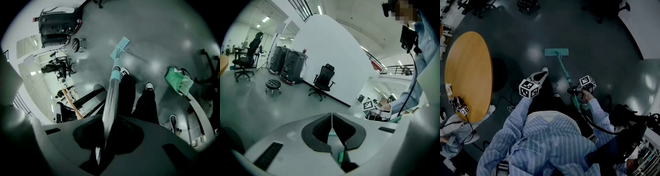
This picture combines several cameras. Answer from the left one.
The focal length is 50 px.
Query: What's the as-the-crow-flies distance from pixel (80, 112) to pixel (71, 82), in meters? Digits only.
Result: 3.638
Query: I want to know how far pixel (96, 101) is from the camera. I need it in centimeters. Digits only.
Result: 172.6
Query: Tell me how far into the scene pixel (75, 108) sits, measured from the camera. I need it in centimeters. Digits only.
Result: 63.0
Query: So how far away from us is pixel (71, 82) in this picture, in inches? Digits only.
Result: 108.7
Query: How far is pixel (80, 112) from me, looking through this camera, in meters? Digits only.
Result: 4.820
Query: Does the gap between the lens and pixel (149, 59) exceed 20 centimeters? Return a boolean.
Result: True
